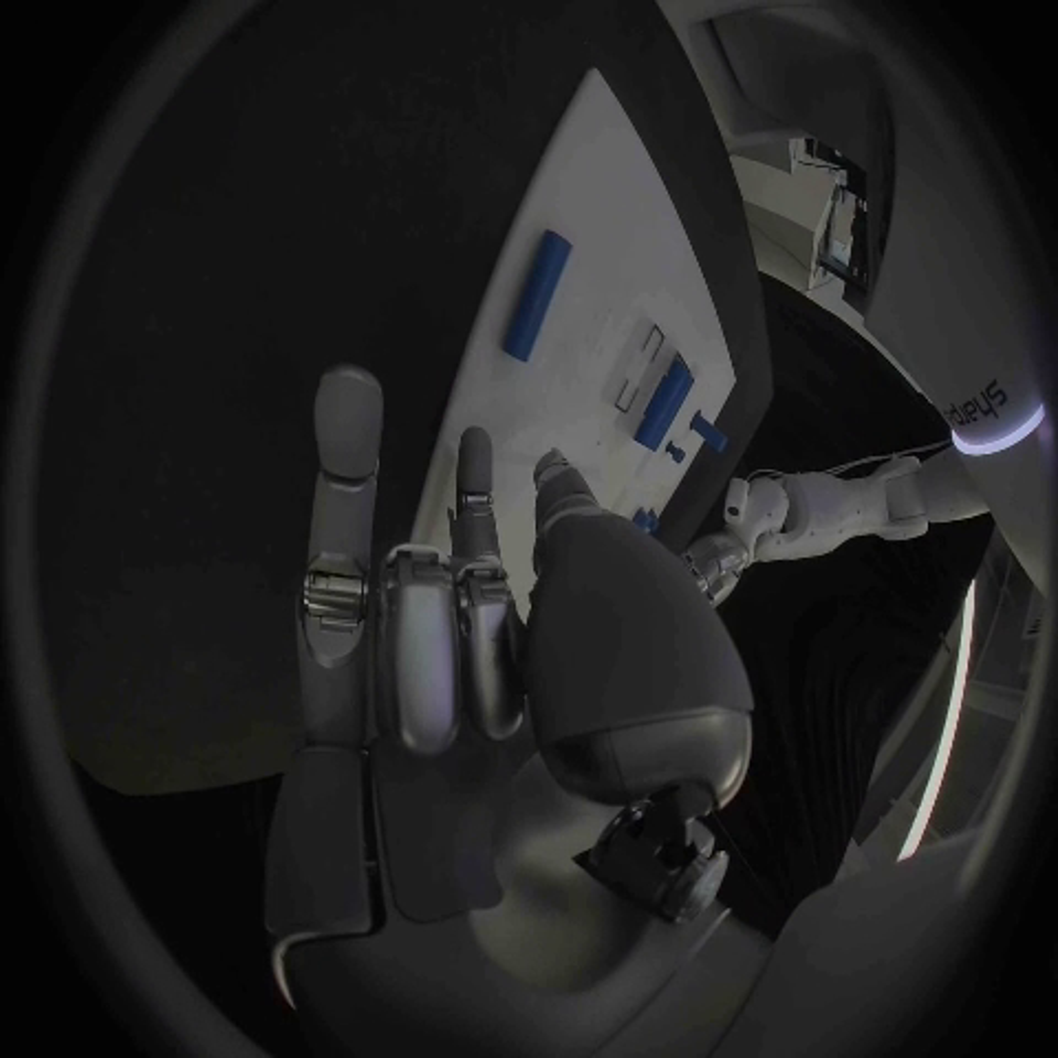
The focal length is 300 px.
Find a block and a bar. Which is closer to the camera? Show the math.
Block: at (668, 397), depth ~ 20.7 cm
Bar: at (541, 296), depth ~ 11.9 cm
Depths: 11.9 < 20.7
Closer: bar
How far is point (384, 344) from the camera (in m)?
0.111
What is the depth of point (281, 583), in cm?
13.9
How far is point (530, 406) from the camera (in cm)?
17.3
